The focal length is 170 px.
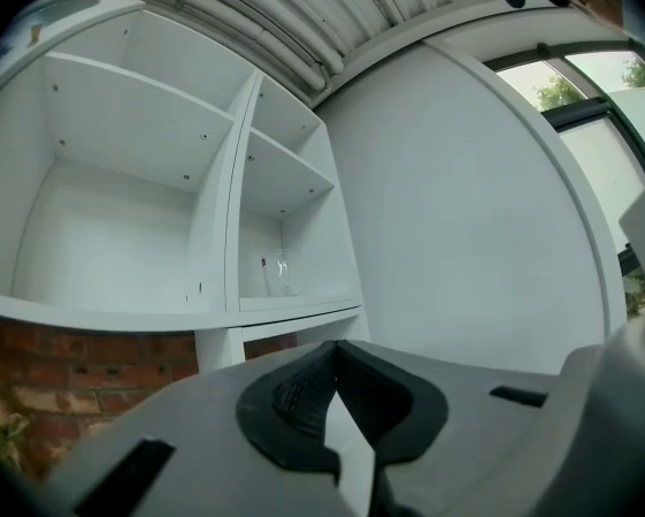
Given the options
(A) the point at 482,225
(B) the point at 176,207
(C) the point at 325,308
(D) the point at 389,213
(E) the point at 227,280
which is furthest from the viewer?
(D) the point at 389,213

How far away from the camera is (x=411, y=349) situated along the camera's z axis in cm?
57.9

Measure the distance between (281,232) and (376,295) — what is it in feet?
1.516

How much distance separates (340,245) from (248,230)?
27.9cm

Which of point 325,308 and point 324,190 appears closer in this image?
point 325,308

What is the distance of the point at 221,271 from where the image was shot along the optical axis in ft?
0.591

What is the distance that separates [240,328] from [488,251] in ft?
2.320

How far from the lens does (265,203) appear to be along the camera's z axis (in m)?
0.488

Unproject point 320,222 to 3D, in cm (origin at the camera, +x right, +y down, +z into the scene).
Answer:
(-0.7, -10.0, 48.0)

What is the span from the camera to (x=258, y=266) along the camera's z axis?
19.25 inches

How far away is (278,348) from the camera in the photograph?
1.715 feet

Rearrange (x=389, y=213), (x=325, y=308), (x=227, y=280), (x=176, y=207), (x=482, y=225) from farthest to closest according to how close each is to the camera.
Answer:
(x=389, y=213), (x=482, y=225), (x=176, y=207), (x=325, y=308), (x=227, y=280)

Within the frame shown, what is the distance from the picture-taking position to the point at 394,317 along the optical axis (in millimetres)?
641

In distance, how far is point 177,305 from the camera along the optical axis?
1.011ft

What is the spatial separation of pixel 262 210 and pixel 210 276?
1.266 ft

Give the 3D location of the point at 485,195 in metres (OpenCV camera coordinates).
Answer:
(0.582, -0.228, 0.454)

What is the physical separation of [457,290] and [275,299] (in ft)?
1.970

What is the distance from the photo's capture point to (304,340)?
470 mm

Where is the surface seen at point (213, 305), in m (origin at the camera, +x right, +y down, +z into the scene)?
(-0.118, 0.051, 0.168)

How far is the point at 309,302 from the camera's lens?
0.885ft

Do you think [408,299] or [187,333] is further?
[408,299]

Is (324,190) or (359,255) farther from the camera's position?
(359,255)

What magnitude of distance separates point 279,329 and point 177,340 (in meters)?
0.321
